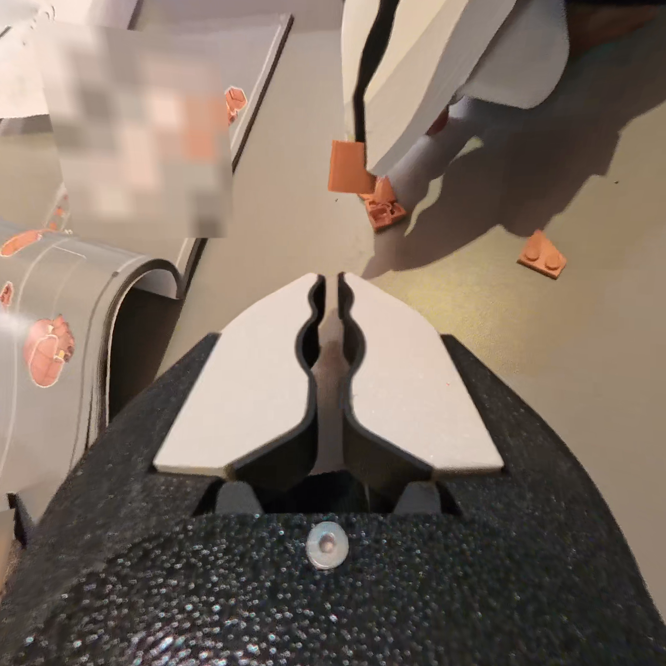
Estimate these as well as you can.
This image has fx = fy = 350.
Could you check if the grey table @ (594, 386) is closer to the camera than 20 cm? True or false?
true
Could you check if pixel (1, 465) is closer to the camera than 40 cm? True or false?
true
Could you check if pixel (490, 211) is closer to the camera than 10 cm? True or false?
false
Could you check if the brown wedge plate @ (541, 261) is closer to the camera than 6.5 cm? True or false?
false
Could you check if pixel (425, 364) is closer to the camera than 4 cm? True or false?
false
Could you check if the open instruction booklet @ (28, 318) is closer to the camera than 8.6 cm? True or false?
false
